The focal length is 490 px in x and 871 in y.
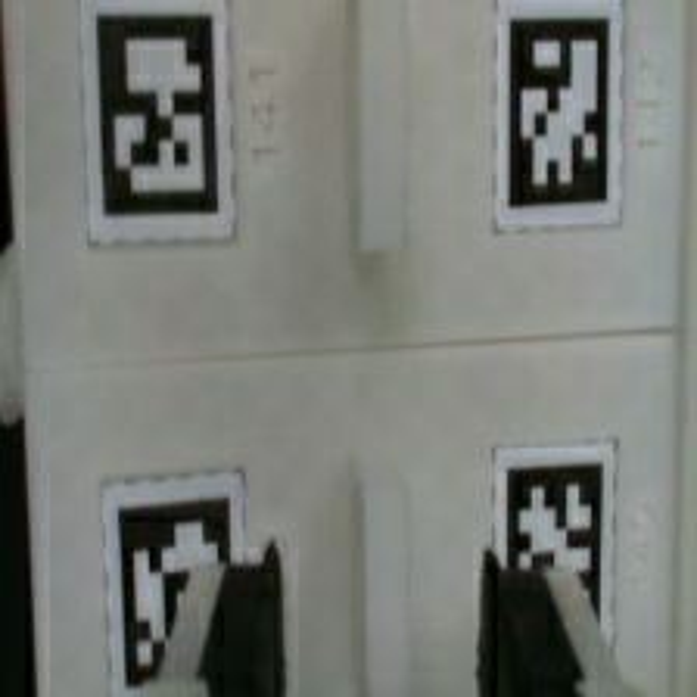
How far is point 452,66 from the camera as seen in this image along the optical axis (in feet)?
0.302

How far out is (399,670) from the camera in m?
0.080

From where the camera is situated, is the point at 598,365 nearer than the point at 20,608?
Yes

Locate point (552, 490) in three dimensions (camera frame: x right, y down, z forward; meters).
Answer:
(0.040, 0.017, 0.099)

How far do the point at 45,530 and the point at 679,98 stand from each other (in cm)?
12.9

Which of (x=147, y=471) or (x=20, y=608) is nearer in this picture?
(x=147, y=471)

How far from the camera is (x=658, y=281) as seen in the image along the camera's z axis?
99 mm

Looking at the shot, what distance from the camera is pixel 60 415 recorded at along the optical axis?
0.090m

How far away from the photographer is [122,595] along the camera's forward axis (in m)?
0.092

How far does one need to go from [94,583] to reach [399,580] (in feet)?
0.187

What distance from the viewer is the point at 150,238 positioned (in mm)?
90

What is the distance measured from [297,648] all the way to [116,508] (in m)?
0.037

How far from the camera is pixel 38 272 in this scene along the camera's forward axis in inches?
3.46

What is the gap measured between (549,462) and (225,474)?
0.064m

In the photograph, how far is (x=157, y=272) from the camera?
3.54 inches

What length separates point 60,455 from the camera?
0.295 ft

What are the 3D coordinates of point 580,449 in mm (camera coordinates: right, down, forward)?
(46, 12, 99)

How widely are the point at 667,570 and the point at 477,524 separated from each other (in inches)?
1.63

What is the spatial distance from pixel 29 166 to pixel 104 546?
40 millimetres

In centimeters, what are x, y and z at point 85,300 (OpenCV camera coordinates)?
(-4.8, -0.4, 8.9)
